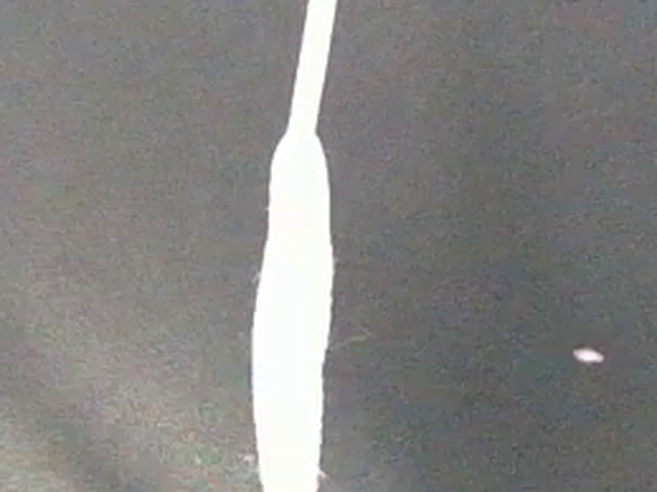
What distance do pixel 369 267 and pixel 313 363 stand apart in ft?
0.050

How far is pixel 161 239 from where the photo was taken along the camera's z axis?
13.5cm

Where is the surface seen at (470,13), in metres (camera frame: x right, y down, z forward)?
(0.019, -0.031, 0.134)

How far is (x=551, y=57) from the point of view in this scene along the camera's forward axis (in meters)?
0.135

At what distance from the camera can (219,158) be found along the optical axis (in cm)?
13.5

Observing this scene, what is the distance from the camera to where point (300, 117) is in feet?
0.443

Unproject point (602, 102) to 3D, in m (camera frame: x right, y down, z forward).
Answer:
(0.036, -0.019, 0.135)

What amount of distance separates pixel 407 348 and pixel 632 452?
33 mm

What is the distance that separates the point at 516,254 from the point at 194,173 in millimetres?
45

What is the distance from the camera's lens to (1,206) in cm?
13.5

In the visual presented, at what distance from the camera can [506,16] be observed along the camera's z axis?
13.4 centimetres

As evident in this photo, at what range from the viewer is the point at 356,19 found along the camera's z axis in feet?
0.441

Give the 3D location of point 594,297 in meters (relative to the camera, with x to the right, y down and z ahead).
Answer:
(0.035, 0.007, 0.136)

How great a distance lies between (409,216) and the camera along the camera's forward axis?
0.135 metres

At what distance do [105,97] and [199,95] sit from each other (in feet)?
0.043

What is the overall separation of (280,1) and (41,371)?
6.1 cm

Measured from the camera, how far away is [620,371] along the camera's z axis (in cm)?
13.6
